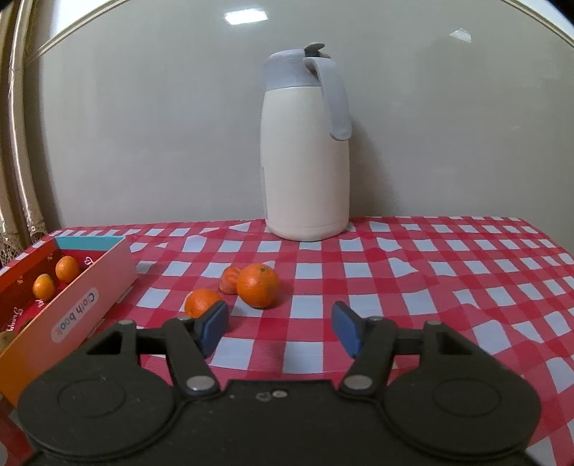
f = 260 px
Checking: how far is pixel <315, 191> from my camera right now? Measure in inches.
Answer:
13 in
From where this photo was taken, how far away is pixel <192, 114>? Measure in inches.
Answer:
17 in
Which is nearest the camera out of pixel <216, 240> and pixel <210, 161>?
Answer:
pixel <216, 240>
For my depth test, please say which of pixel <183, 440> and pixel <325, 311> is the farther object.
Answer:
pixel <325, 311>
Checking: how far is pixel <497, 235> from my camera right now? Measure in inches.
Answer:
13 in
